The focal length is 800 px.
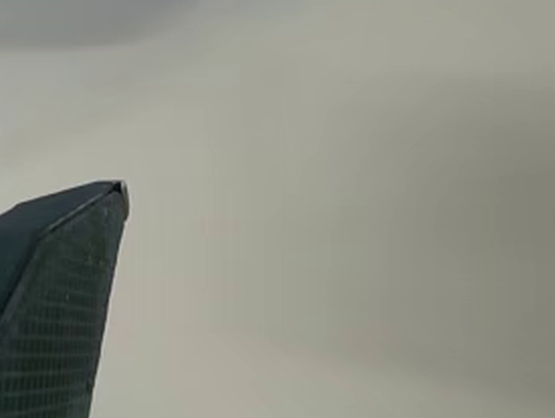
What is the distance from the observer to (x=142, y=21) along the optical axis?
22.7cm

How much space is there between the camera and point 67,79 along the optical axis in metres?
0.219

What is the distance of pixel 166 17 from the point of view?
0.742 feet

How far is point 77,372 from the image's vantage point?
0.273 ft

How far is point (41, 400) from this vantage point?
7.4 centimetres

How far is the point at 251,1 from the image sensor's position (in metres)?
0.222
